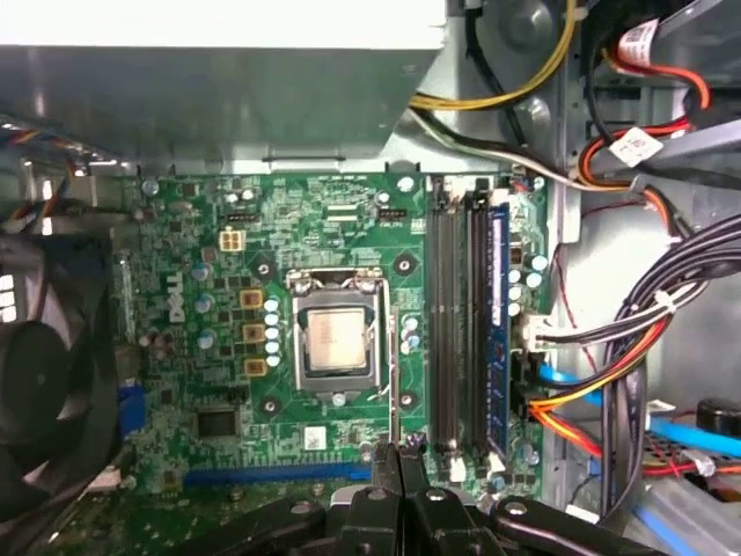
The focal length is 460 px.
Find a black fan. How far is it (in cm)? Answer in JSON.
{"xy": [58, 365], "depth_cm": 15.4}
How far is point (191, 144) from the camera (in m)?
0.20
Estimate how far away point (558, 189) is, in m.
0.26
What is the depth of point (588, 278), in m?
0.28
